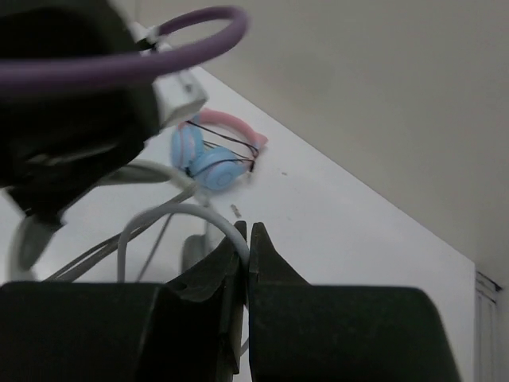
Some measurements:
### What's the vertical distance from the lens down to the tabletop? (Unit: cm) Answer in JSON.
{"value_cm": 49.6}

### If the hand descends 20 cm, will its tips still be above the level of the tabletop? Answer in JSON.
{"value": true}

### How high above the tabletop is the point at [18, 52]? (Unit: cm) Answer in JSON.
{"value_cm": 41.4}

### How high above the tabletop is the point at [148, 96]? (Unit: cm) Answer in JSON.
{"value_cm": 40.4}

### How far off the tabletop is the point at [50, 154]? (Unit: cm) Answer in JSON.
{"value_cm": 37.2}

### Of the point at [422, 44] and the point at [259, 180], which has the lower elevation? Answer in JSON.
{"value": "point at [259, 180]"}

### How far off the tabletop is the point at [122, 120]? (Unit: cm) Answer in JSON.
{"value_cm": 39.4}

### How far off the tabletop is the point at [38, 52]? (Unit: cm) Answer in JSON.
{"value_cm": 41.5}

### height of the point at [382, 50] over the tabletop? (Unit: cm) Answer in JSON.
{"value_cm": 28.6}

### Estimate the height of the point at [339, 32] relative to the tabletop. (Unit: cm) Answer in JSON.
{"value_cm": 26.8}

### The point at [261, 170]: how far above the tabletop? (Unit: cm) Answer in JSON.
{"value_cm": 0.0}

